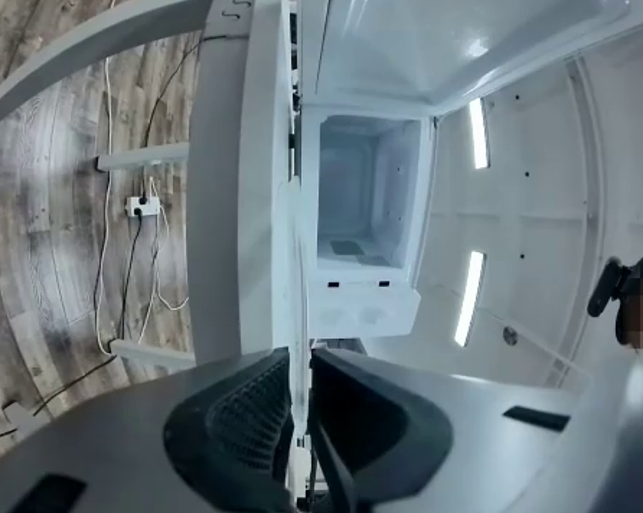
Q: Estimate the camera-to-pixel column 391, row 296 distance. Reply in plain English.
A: Looking through the camera, pixel column 391, row 296 is about 39.9 centimetres away.
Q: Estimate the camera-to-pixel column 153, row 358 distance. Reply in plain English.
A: Looking through the camera, pixel column 153, row 358 is about 60.5 centimetres away.
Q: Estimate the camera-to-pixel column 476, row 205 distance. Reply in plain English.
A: Looking through the camera, pixel column 476, row 205 is about 296.3 centimetres away.
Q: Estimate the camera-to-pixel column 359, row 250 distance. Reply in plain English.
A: Looking through the camera, pixel column 359, row 250 is about 49.6 centimetres away.
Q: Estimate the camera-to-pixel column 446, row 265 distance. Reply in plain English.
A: Looking through the camera, pixel column 446, row 265 is about 365.0 centimetres away.
